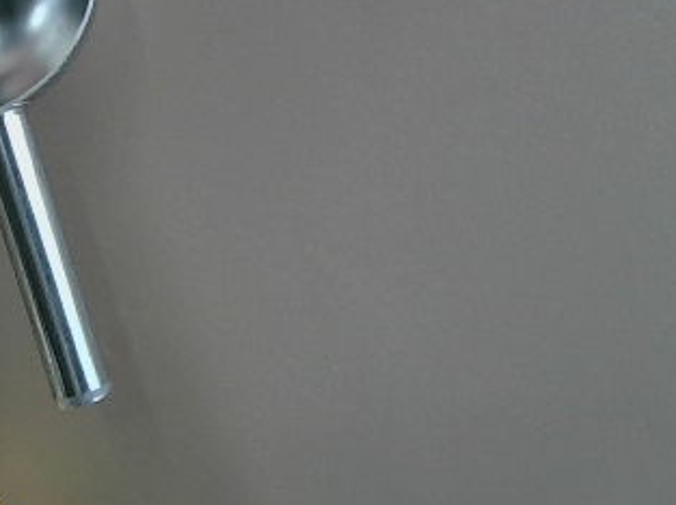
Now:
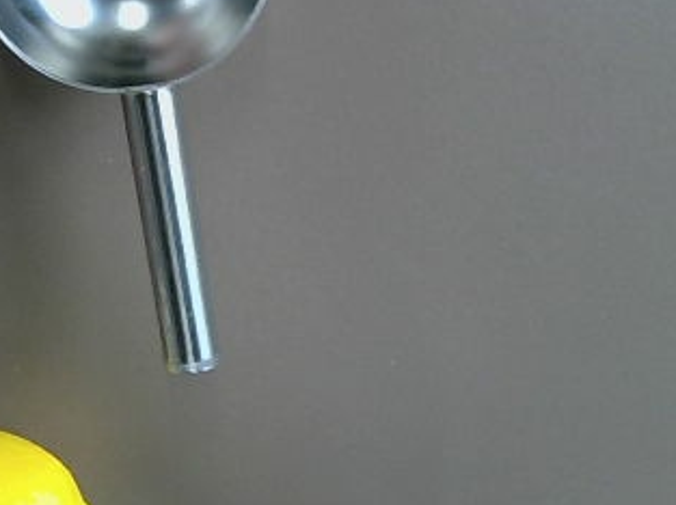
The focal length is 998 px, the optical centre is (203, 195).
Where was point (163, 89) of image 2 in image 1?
[9, 113]
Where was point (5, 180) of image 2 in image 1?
out of view
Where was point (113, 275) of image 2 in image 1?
[24, 309]
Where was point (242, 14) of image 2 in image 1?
[77, 23]
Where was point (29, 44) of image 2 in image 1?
out of view
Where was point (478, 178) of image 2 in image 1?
[390, 162]
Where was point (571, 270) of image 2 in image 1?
[512, 250]
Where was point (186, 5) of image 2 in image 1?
[34, 23]
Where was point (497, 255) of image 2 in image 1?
[427, 243]
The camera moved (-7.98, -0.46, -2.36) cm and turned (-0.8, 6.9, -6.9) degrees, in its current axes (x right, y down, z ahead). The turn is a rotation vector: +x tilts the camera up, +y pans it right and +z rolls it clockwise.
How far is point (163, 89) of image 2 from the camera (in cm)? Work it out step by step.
Match in image 1: (9, 113)
Lens distortion: small
Corrected for the turn = (9, 113) rotated by (0.8, -6.9, 6.9) degrees = (-107, 65)
Disparity in x = -107 - 163 = -270 px
Pixels from centre = -107 - 203 = -310 px
Depth = (focal length × move right - pixels from centre × move ahead) / disparity = (998 × (-7.98) - (-310) × (-2.36)) / (-270) = (-7964.04 - 731.6) / (-270) = -8695.64 / (-270) = 32.2 cm
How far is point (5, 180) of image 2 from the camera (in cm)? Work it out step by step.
Match in image 1: out of view, so can't triangulate
Depth by eye ≈ 37.2 cm
